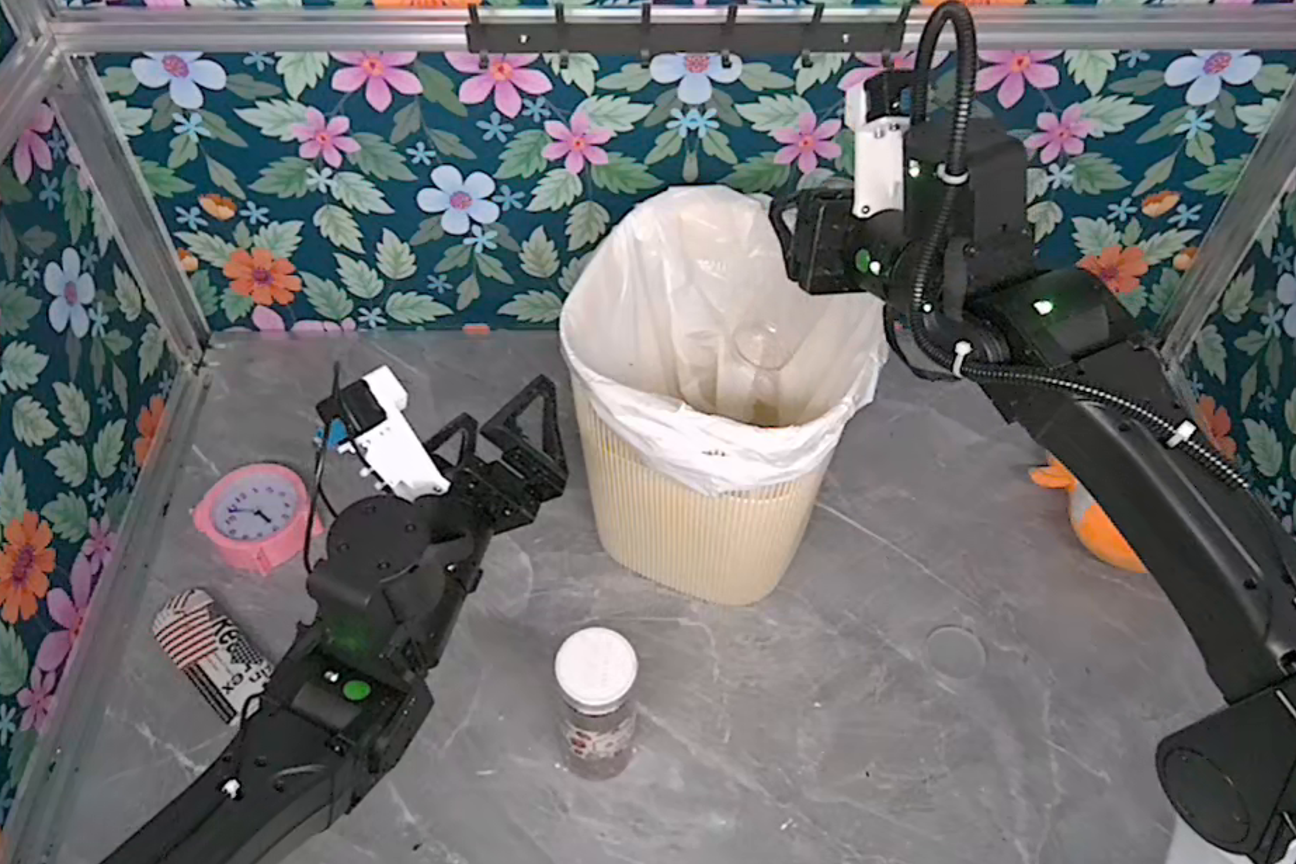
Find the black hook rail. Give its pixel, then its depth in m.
(562, 34), 0.945 m
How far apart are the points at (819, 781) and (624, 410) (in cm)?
38.1
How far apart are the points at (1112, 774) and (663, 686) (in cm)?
39.8
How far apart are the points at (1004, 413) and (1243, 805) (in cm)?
22.2
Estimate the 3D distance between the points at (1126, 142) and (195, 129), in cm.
95.8
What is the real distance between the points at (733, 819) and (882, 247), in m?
0.502
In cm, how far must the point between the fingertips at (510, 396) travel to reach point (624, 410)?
8.7
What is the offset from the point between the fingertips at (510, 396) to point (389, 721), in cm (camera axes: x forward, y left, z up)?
-16.0, 5.1, -19.2
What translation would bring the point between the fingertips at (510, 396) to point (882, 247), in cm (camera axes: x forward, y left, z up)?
-9.4, -24.8, 9.2
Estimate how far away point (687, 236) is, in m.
0.932
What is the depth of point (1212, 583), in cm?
49.1
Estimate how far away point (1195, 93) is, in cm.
102.1
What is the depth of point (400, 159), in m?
1.074
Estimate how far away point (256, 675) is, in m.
0.920
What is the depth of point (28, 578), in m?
0.959
